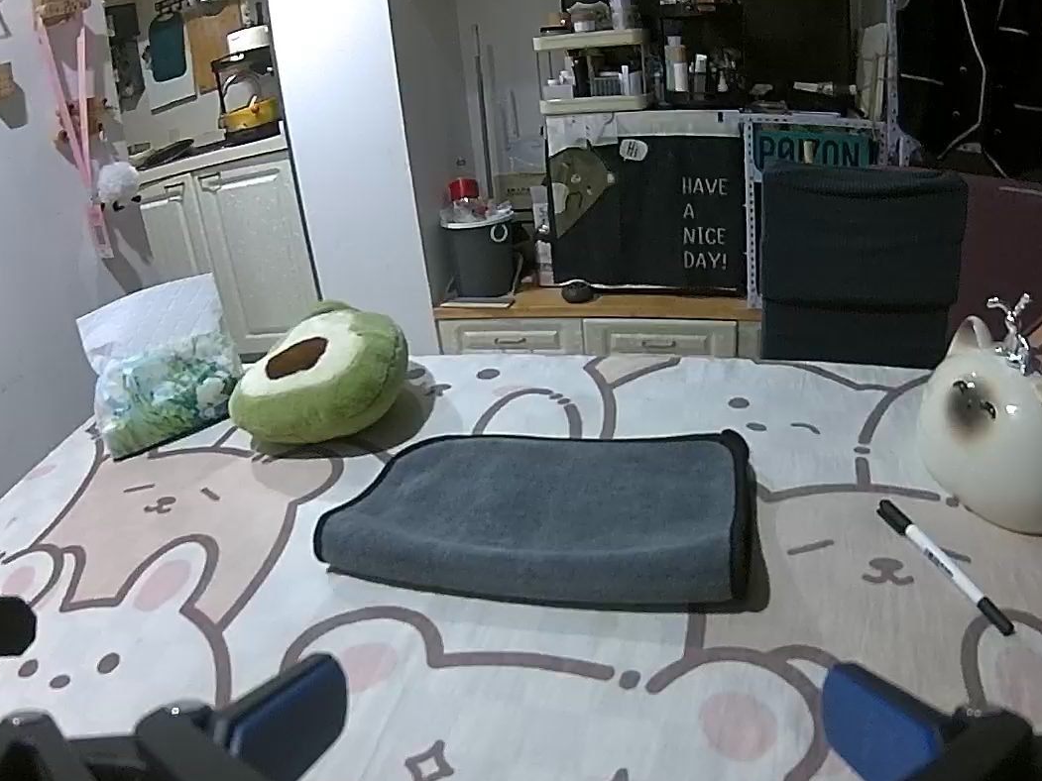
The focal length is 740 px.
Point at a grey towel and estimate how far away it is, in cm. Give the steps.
Position in the image: (507, 517)
Endpoints: (317, 526), (753, 518)
Size in pixels = √((753 - 317)² + (526 - 518)²) = 436 px
Actual size ≈ 30.5 cm
Distance from the camera = focal length · actual size / size in pixels = 740 · 30.5 / 436 = 51.8 cm
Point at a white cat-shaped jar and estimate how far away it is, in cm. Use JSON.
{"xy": [1013, 442], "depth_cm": 46.0}
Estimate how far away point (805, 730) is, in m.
0.373
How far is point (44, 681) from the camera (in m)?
0.426
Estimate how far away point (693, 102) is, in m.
1.935
